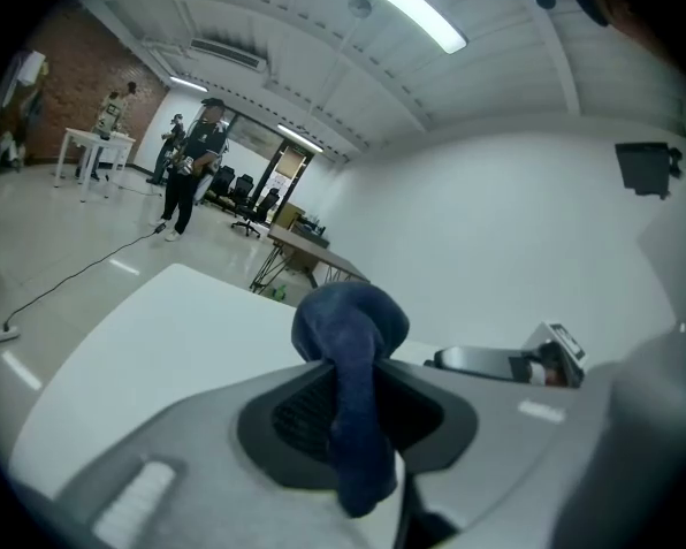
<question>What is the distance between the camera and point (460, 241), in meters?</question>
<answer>It's roughly 1.027 meters from the lens.</answer>
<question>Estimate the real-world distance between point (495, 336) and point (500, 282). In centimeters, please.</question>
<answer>About 29.0 centimeters, straight-line.</answer>
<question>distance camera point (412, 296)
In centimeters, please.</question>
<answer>Depth: 119.1 centimeters.</answer>
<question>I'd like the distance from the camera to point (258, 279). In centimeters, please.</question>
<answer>175.0 centimeters or so.</answer>
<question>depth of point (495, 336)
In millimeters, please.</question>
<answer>The camera is 663 millimeters from point (495, 336).</answer>
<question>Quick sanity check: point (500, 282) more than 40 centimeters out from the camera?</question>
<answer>yes</answer>
